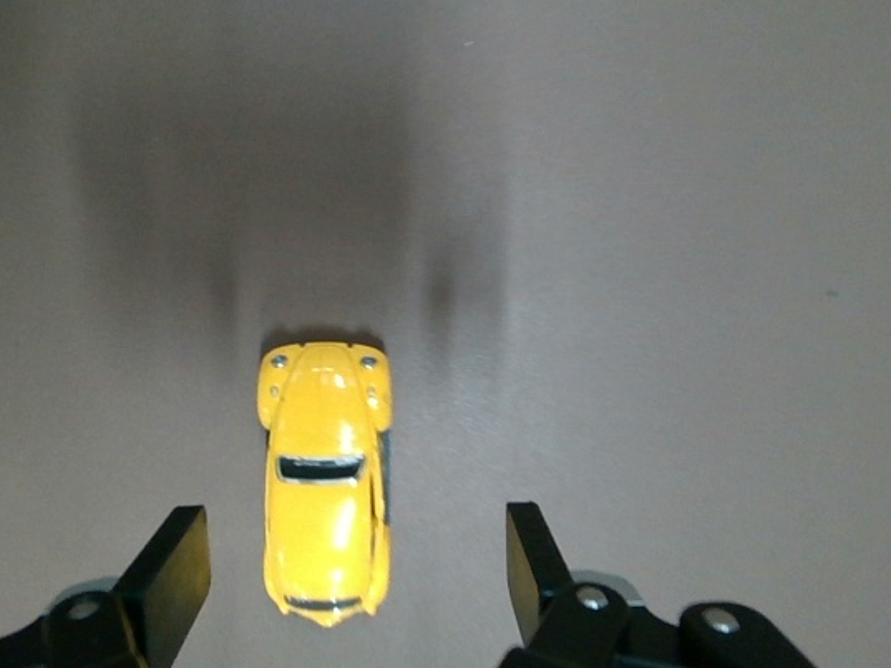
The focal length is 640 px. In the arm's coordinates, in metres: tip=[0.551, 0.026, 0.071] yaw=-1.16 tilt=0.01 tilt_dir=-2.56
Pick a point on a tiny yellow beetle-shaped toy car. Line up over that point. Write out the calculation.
Tiny yellow beetle-shaped toy car: at (322, 503)
Going straight down, the gripper lands at: (364, 467)
Offset right in the picture ~ -0.013 m
Offset up in the picture ~ -0.010 m
Picture right, in the arm's axes = (cos(yaw), sin(yaw)) = (cos(-1.16), sin(-1.16)) = (0.399, -0.917)
Picture up, in the arm's axes = (-sin(yaw), cos(yaw)) = (0.917, 0.399)
Move = offset right * picture right + offset up * picture up = -0.013 * (0.399, -0.917) + (-0.010) * (0.917, 0.399) = (-0.014, 0.008) m
Target = tip + move = (0.551, 0.026) + (-0.014, 0.008) = (0.537, 0.034) m
Length of the move = sqrt((-0.014)**2 + 0.008**2) = 0.016 m
Lined up before moving (within 0.02 m)? 0.016 < 0.02, so yes
